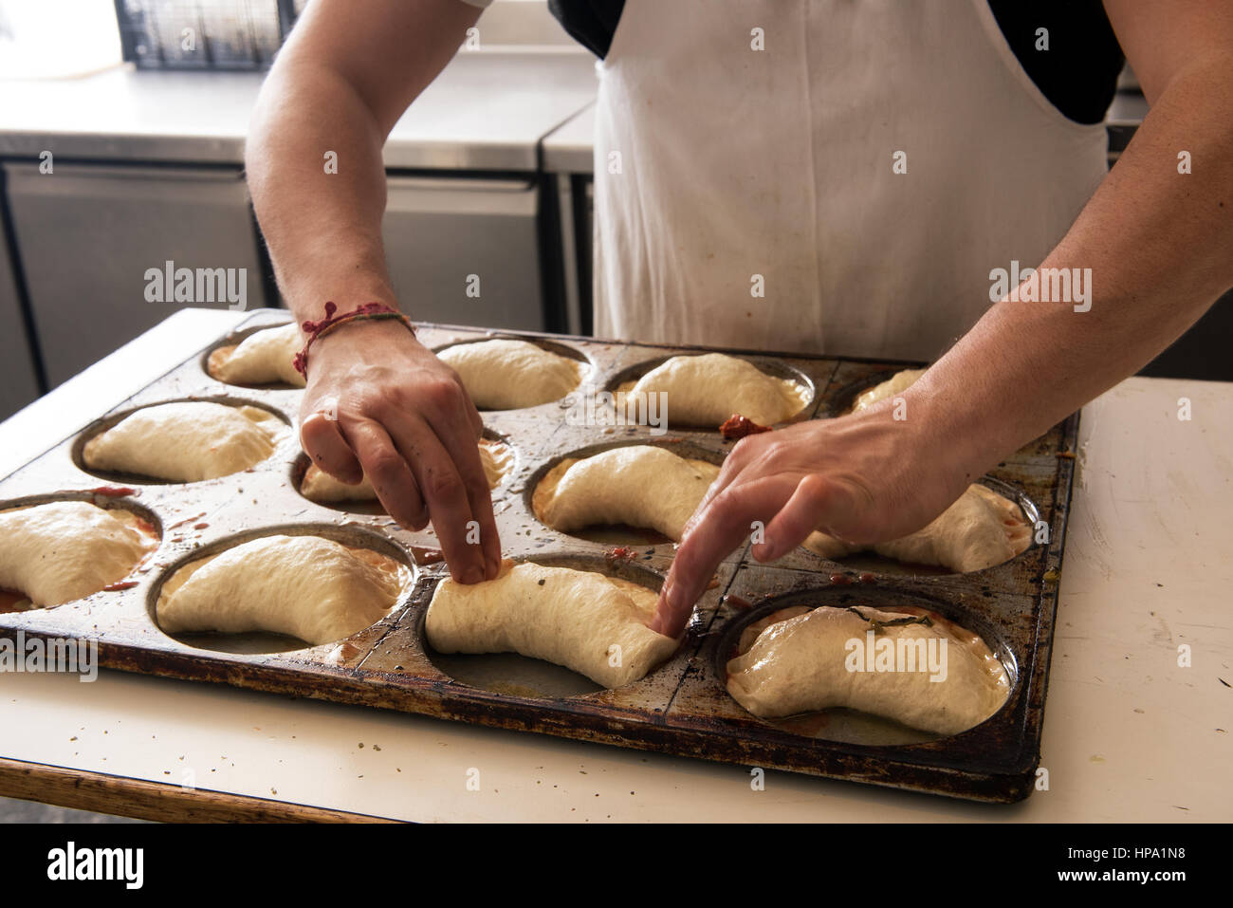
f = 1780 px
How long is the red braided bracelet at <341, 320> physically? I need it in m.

0.062 meters

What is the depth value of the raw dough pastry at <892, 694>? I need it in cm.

88.8 centimeters

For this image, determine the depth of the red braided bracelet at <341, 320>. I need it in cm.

100.7 centimeters

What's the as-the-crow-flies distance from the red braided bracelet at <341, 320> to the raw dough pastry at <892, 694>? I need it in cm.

37.3 centimeters

